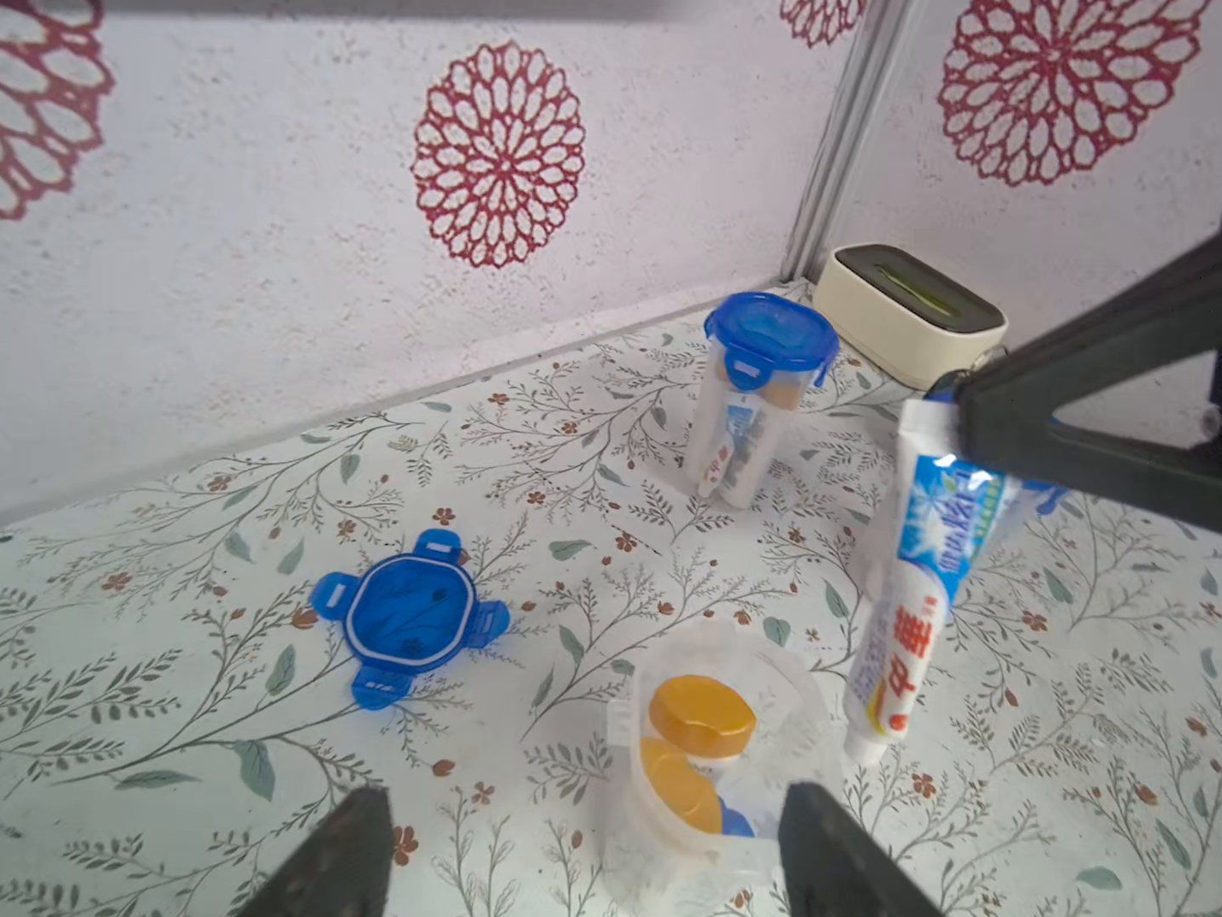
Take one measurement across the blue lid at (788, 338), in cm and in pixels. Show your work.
Actual size ≈ 8.5 cm
Opposite edges: (721, 343), (836, 336)
Apparent size = sqrt((836 - 721)^2 + (343 - 336)^2) = 115 px
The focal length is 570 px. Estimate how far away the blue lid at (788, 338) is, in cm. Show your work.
Distance = focal length * actual size / apparent size = 570 * 8.5 / 115 = 42.1 cm
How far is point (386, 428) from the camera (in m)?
0.499
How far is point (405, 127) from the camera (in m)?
0.432
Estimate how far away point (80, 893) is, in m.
0.269
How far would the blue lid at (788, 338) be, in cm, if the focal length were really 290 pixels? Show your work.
Distance = focal length * actual size / apparent size = 290 * 8.5 / 115 = 21.4 cm
